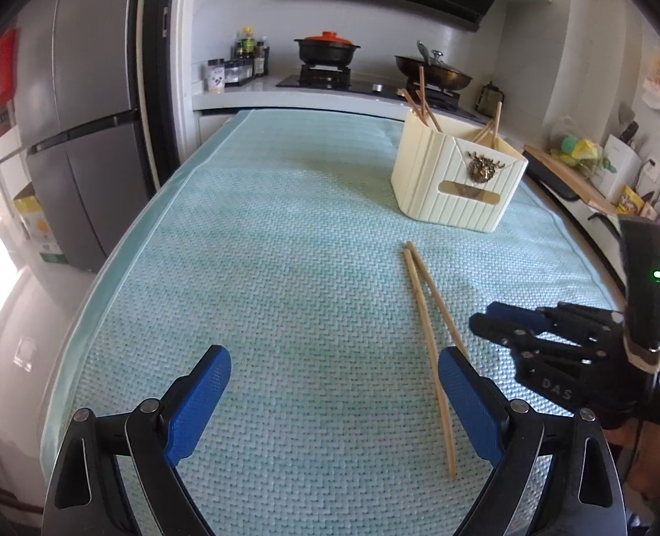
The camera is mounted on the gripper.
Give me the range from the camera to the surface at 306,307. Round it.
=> Around 23 centimeters.
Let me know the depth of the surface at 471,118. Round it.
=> Around 78 centimeters.
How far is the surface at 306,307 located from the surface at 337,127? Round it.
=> Around 53 centimeters.
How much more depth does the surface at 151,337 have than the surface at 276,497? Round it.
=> Around 7 centimeters.
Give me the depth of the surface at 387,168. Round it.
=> Around 46 centimeters.
